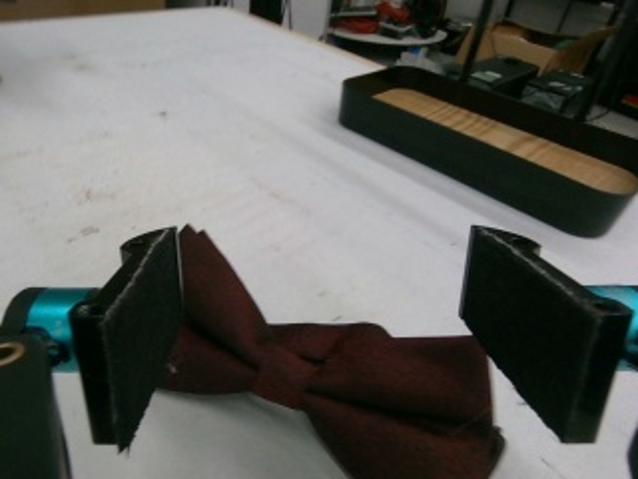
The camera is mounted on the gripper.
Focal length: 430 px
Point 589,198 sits 0.25 m from the camera.
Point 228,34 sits 0.51 m from the camera.
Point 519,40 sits 2.30 m from the camera.
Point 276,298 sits 0.19 m from the camera.
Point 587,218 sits 0.25 m from the camera.
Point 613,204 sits 0.24 m from the camera.
